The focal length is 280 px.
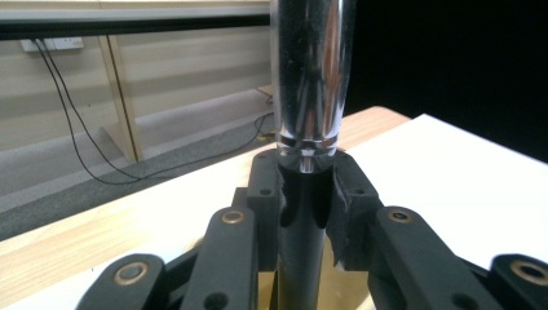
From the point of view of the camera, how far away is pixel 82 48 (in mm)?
1030

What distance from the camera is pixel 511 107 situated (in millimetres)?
830

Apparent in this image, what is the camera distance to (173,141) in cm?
163.6

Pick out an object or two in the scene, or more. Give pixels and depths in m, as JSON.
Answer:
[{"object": "chrome ferrule", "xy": [312, 71], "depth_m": 0.068}]

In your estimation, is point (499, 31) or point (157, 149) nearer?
point (499, 31)

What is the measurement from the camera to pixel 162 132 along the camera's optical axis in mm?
1547

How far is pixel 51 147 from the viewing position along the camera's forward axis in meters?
1.127

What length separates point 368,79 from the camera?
1239 mm

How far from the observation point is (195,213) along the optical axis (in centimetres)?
31.6

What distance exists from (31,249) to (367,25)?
1267 millimetres

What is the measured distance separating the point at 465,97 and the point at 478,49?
15.0 centimetres

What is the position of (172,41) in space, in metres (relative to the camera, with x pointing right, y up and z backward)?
(-0.458, 0.508, -1.255)

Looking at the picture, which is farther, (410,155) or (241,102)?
(241,102)

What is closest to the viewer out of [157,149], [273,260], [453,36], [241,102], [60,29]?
[273,260]

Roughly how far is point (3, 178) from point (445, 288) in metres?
1.490

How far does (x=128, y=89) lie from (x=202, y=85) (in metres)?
0.366

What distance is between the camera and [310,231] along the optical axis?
0.090 m

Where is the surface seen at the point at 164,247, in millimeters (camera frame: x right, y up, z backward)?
(-104, -87, -264)
